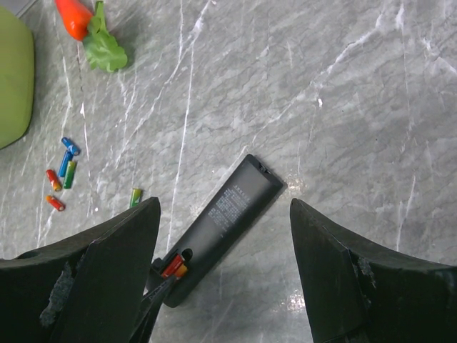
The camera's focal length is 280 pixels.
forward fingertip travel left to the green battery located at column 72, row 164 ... 19.7 cm
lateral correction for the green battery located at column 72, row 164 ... left
